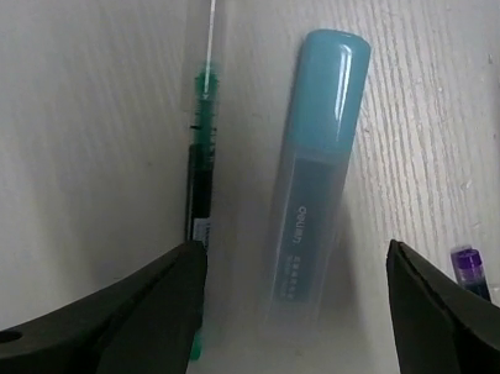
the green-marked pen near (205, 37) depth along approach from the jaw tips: 3.1 in
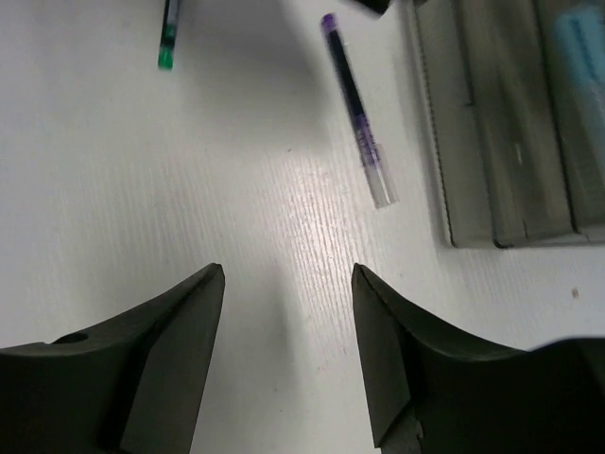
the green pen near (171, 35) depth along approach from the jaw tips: 6.9 in
